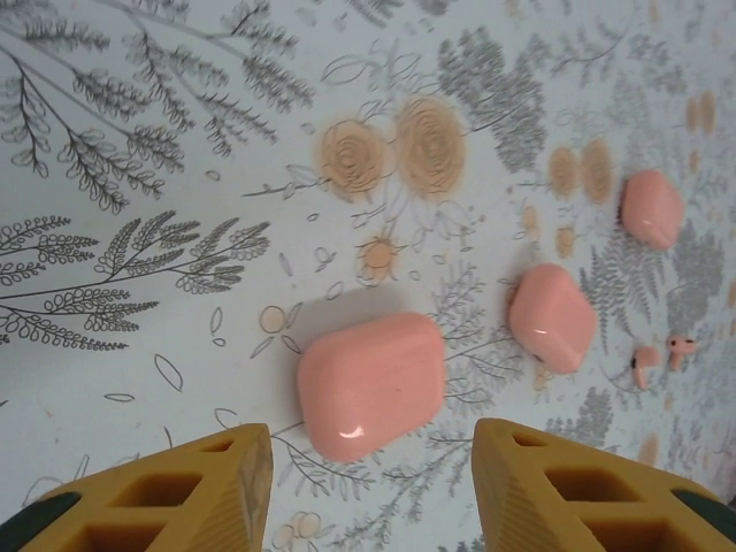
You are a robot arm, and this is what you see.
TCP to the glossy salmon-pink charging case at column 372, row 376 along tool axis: 5 centimetres
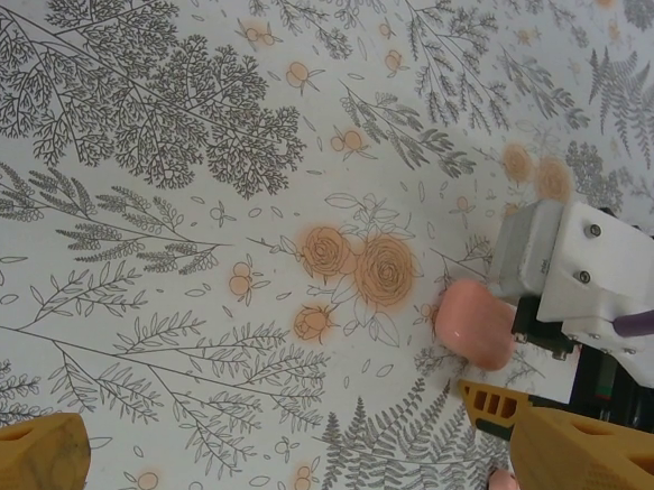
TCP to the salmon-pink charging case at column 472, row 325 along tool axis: 15 centimetres
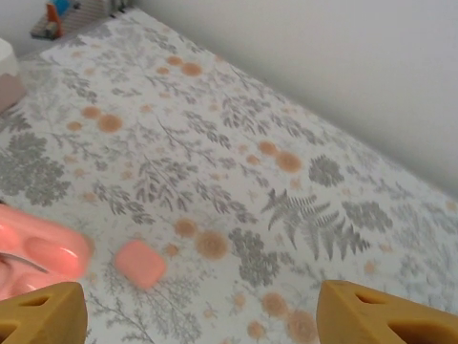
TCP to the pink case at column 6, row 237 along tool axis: 7 centimetres
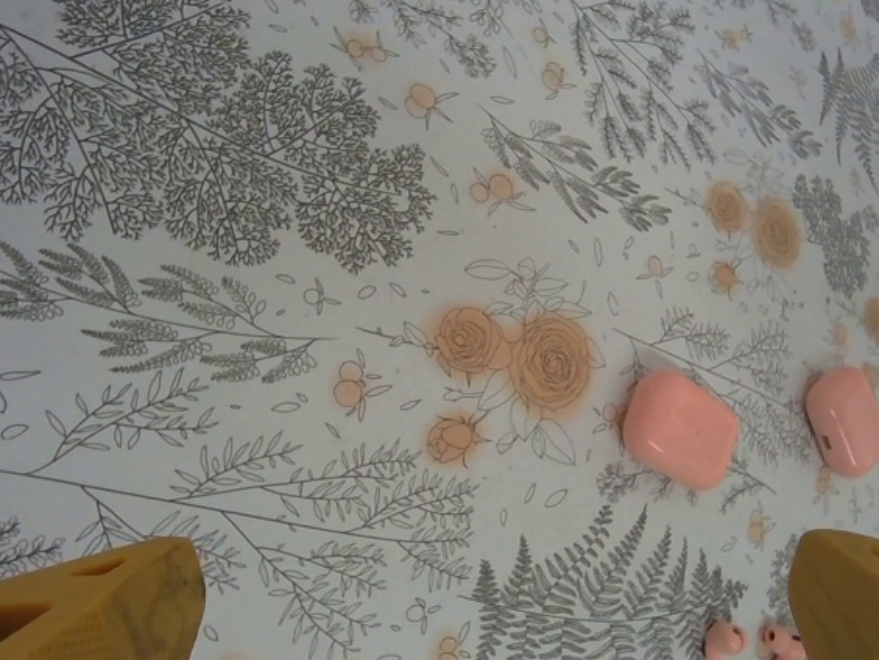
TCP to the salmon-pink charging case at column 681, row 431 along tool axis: 16 centimetres
